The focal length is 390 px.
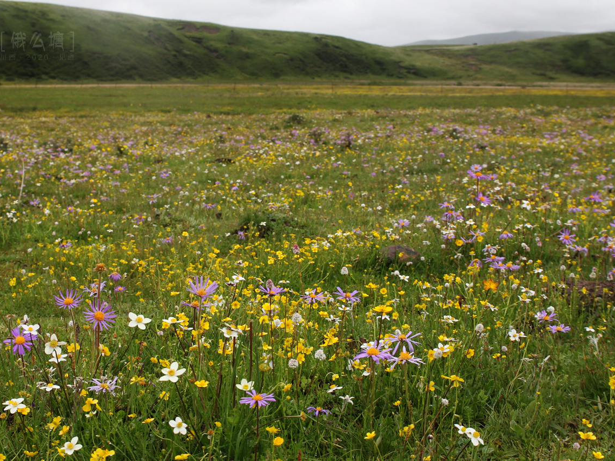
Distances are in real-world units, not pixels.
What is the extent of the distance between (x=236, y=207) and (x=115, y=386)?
5.51m

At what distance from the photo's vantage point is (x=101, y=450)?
1.62m

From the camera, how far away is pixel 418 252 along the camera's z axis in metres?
5.00

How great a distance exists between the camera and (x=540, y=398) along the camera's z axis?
2.53 metres

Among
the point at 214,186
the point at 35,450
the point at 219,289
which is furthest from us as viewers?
the point at 214,186

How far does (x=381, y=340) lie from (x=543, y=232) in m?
4.32

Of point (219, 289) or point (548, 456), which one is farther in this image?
point (219, 289)

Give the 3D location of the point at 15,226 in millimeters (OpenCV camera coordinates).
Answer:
(-4767, -71, 6229)

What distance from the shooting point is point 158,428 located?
7.12 ft

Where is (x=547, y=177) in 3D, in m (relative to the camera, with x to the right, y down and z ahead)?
(5.85, -1.29, 9.54)

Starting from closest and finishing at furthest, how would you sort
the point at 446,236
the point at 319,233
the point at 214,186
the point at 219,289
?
1. the point at 219,289
2. the point at 446,236
3. the point at 319,233
4. the point at 214,186

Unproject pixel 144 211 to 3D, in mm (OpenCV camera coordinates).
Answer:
(-3082, -358, 7254)

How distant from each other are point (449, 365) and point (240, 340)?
59.2 inches

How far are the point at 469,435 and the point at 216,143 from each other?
13.7 metres

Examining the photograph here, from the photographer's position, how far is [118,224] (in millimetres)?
6471

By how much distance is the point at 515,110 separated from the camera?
25.6m

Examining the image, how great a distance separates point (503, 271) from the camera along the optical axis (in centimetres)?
417

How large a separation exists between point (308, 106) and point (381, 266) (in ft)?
94.5

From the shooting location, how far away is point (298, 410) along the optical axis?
7.49 feet

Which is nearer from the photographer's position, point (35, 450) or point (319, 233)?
point (35, 450)

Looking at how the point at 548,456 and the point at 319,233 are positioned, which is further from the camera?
the point at 319,233

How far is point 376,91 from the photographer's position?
200 feet

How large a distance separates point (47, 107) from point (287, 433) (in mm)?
36572
